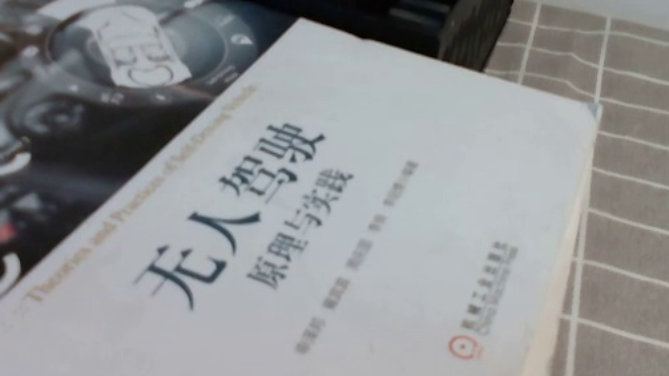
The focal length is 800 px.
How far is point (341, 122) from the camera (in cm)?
22.7
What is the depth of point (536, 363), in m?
0.171
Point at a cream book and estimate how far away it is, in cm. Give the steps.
Location: (294, 334)
Edge pixels: (25, 276), (565, 276)
Span in the image = 565 − 25 = 540 px
Physical span ≈ 12.1 cm
Distance from the camera = focal length × physical span / span in the image = 800 × 12.1 / 540 = 17.9 cm
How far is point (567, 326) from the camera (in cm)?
33.0
